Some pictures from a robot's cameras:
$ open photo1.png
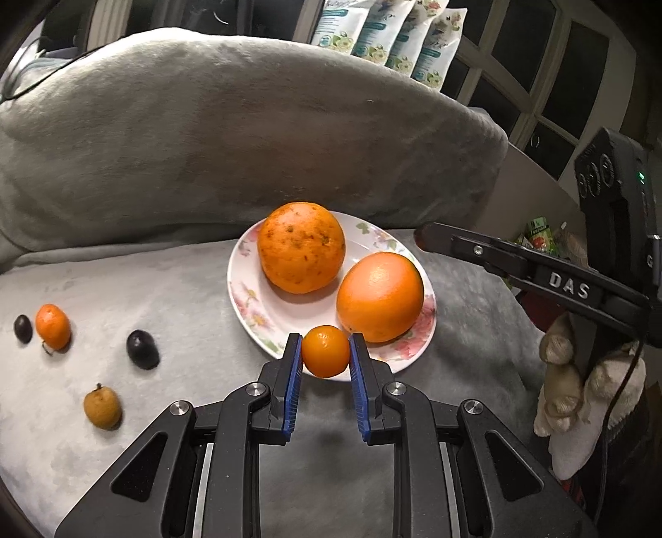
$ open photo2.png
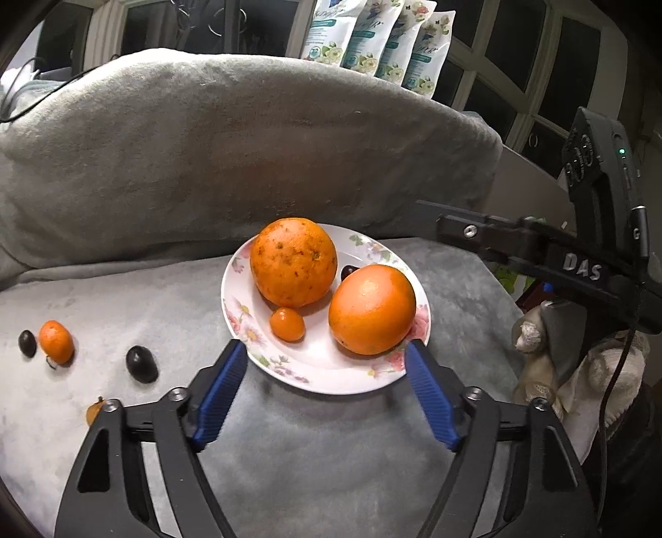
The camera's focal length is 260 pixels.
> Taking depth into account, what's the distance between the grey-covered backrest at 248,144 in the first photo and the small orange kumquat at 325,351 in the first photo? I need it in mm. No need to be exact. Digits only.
170
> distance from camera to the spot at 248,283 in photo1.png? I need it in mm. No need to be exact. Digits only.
188
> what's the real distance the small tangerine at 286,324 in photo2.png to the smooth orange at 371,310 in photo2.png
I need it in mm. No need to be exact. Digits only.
63
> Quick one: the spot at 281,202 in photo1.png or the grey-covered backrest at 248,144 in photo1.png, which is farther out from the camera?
spot at 281,202 in photo1.png
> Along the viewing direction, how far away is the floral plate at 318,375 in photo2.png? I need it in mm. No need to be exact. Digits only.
161
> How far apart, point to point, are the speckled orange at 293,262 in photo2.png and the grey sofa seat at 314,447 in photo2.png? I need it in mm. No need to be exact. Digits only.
131
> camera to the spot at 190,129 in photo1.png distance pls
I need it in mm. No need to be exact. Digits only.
149
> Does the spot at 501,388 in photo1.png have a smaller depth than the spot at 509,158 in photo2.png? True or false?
True
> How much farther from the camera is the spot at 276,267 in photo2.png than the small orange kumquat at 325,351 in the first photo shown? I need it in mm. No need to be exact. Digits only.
73
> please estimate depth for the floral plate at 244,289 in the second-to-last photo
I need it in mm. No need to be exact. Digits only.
179
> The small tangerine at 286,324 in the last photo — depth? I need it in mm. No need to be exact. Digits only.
184
